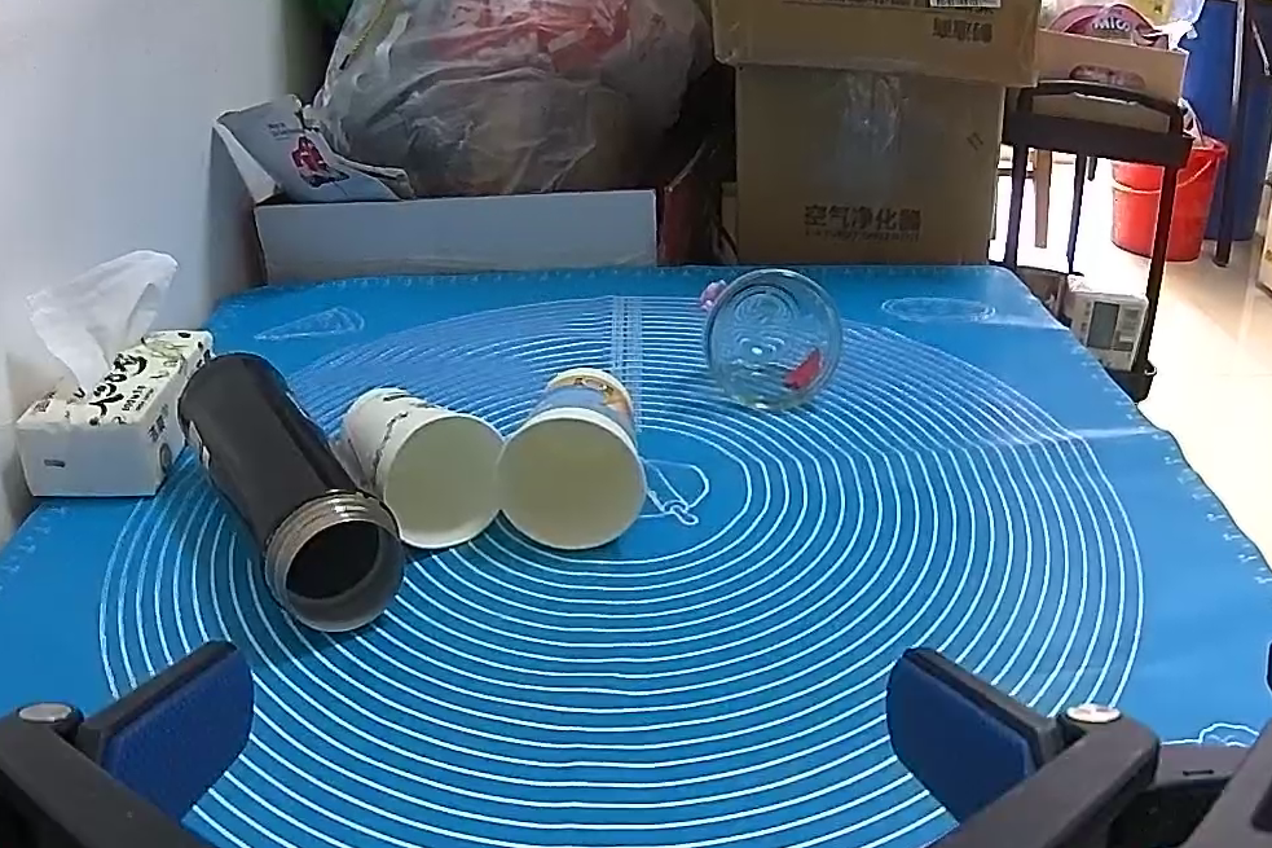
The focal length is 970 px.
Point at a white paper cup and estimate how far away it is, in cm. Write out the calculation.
Location: (568, 469)
Endpoints: (499, 472), (636, 449)
Apparent size = sqrt((636 - 499)**2 + (472 - 449)**2) = 139 px
Actual size ~ 6.6 cm
Depth = focal length * actual size / apparent size = 970 * 6.6 / 139 = 46.1 cm
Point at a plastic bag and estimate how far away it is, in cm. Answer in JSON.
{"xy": [540, 60], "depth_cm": 82.9}
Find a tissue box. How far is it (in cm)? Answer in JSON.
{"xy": [115, 439], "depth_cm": 51.4}
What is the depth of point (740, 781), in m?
0.336
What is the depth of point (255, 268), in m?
0.912
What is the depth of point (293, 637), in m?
0.422
